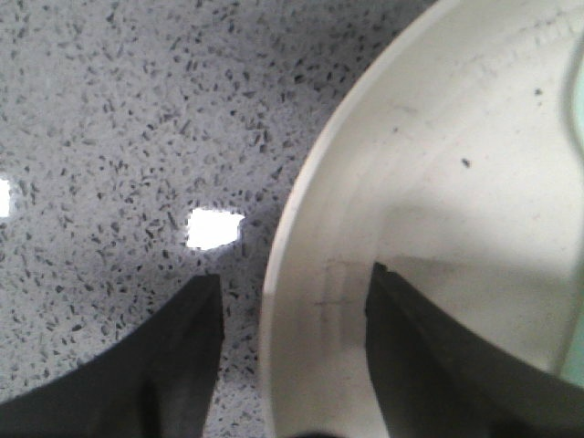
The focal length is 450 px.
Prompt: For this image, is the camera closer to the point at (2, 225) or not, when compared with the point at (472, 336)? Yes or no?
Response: No

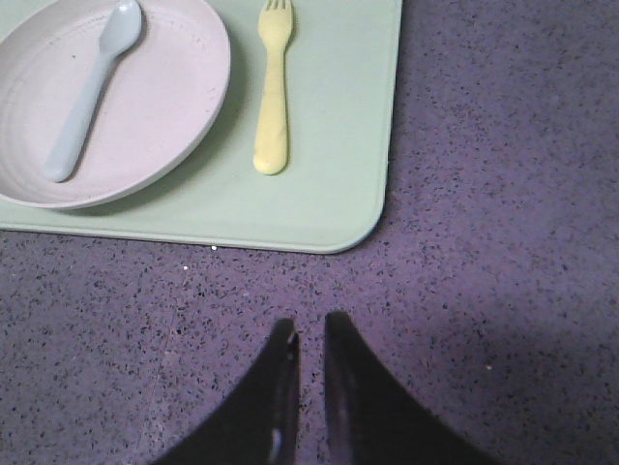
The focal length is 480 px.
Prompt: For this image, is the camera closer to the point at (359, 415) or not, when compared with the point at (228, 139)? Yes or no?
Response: Yes

